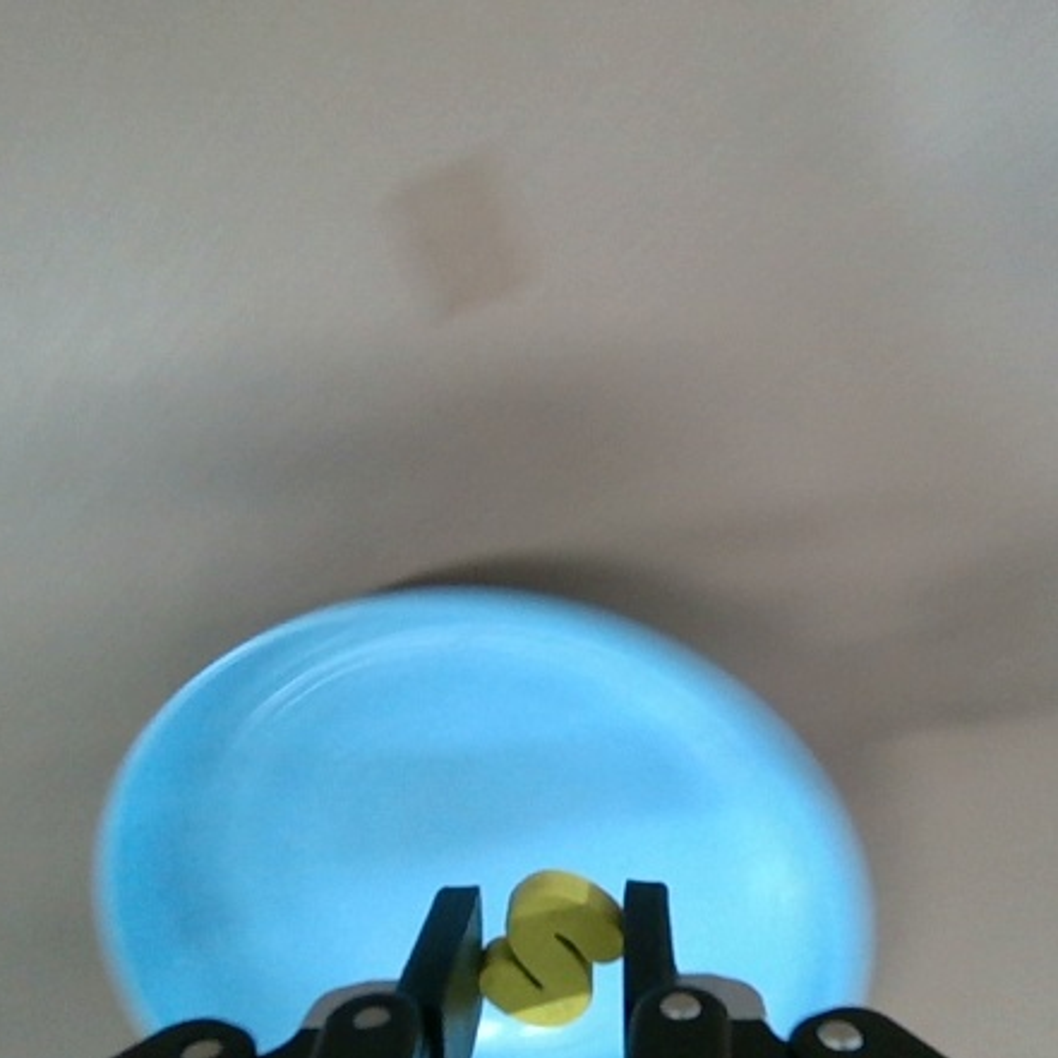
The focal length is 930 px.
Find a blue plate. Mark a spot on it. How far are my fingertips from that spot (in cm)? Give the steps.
Where the fingertips would meet: pixel (551, 937), depth ≈ 16.4 cm
Blue plate: pixel (397, 744), depth ≈ 23.8 cm
Ahead = object depth − fingertip depth = 23.8 − 16.4 = 7.4 cm
Right of the fingertips ≈ -4.4 cm
Down from the fingertips ≈ -2.2 cm
Distance = √(ahead² + right² + down²) = √(7.4² + (-4.4)² + (-2.2)²) = 8.9 cm
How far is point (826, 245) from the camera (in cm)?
19.8
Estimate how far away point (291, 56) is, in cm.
19.2
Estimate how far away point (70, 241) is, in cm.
20.8
